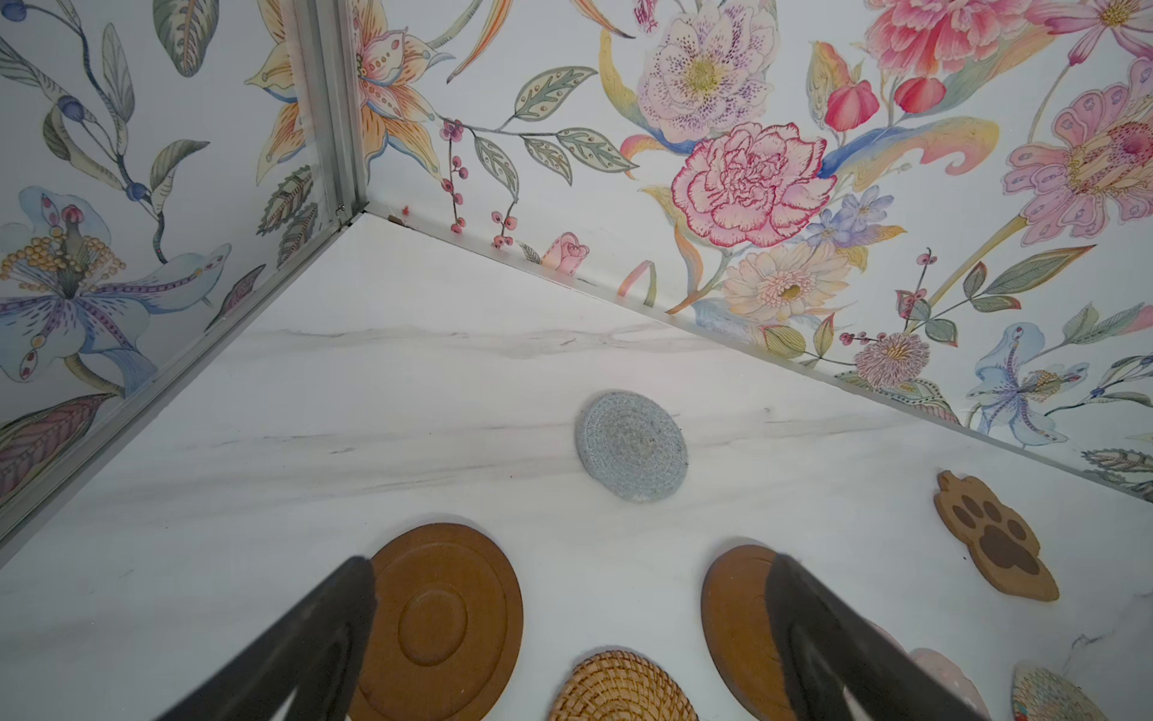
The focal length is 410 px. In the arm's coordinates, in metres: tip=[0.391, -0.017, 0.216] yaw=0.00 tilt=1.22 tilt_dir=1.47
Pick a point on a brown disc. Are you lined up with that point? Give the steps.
Brown disc: pixel (442, 652)
Going straight down, the gripper lands at: (476, 685)
Gap right in the image ≈ -0.023 m
Gap up in the image ≈ 0.014 m
Image right, in the arm's axes = (cos(yaw), sin(yaw)) = (cos(0.00), sin(0.00)) = (1.000, 0.000)
Image up, in the arm's axes = (-sin(yaw), cos(yaw)) = (0.000, 1.000)
Move = gap right × image right + gap up × image up = -0.023 × (1.000, 0.000) + 0.014 × (0.000, 1.000) = (-0.023, 0.014) m
New position = tip + move = (0.391, -0.017) + (-0.023, 0.014) = (0.368, -0.003) m
Length of the move = √((-0.023)² + 0.014²) = 0.027 m
Lined up (within 0.02 m)? 0.027 ≥ 0.02, so no
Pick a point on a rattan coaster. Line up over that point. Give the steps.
Rattan coaster: pixel (618, 687)
Going straight down, the gripper lands at: (476, 685)
Gap right in the image ≈ 0.089 m
Gap up in the image ≈ 0.000 m
Image right, in the arm's axes = (cos(yaw), sin(yaw)) = (cos(0.00), sin(0.00)) = (1.000, 0.000)
Image up, in the arm's axes = (-sin(yaw), cos(yaw)) = (0.000, 1.000)
Move = gap right × image right + gap up × image up = 0.089 × (1.000, 0.000) + 0.000 × (0.000, 1.000) = (0.089, 0.000) m
New position = tip + move = (0.391, -0.017) + (0.089, 0.000) = (0.480, -0.017) m
Length of the move = √(0.089² + 0.000²) = 0.089 m
Lined up before moving (within 0.02 m)? 0.089 ≥ 0.02, so no
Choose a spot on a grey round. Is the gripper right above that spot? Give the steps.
Grey round: pixel (630, 441)
Going straight down, the gripper lands at: (476, 685)
Gap right in the image ≈ 0.118 m
Gap up in the image ≈ 0.171 m
Image right, in the arm's axes = (cos(yaw), sin(yaw)) = (cos(0.00), sin(0.00)) = (1.000, 0.000)
Image up, in the arm's axes = (-sin(yaw), cos(yaw)) = (0.000, 1.000)
Move = gap right × image right + gap up × image up = 0.118 × (1.000, 0.000) + 0.171 × (0.000, 1.000) = (0.118, 0.171) m
New position = tip + move = (0.391, -0.017) + (0.118, 0.171) = (0.509, 0.154) m
Length of the move = √(0.118² + 0.171²) = 0.208 m
Lined up (within 0.02 m)? 0.208 ≥ 0.02, so no
